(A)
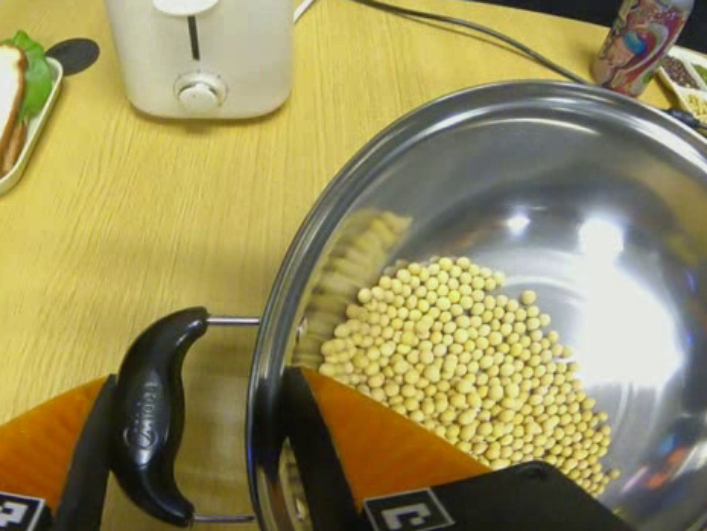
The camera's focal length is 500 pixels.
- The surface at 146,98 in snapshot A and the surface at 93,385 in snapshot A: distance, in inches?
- about 10 inches
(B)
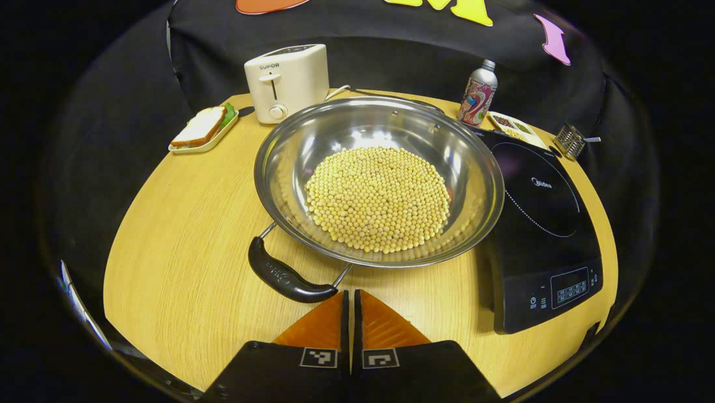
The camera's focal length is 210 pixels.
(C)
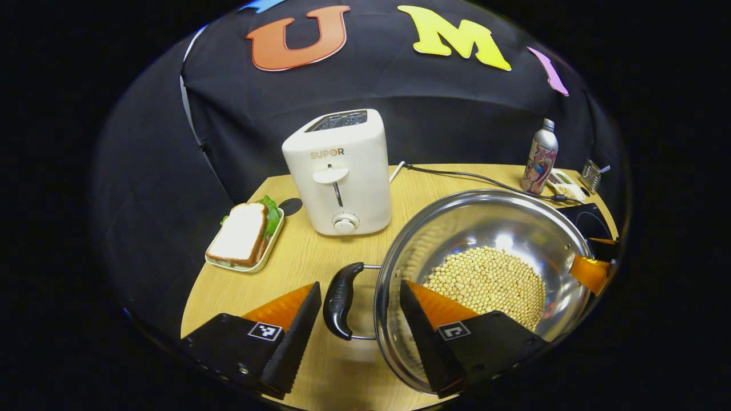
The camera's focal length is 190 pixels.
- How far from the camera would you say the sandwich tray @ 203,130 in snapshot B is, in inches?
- about 12 inches
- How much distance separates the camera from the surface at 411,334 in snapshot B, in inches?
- about 3 inches
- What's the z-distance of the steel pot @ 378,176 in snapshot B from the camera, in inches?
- about 10 inches
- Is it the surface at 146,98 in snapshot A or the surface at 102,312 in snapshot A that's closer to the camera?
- the surface at 102,312 in snapshot A
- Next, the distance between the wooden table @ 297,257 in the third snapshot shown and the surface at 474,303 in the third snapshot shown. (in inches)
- about 9 inches
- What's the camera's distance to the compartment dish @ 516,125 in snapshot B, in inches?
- about 16 inches
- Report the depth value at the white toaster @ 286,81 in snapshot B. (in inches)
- about 11 inches
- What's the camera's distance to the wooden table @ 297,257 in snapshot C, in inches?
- about 10 inches
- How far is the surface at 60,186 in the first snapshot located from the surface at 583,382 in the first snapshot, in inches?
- about 14 inches
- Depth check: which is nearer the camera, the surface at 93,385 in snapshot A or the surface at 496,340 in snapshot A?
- the surface at 93,385 in snapshot A
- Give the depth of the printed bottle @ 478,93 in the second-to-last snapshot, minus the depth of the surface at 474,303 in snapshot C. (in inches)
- 7 inches
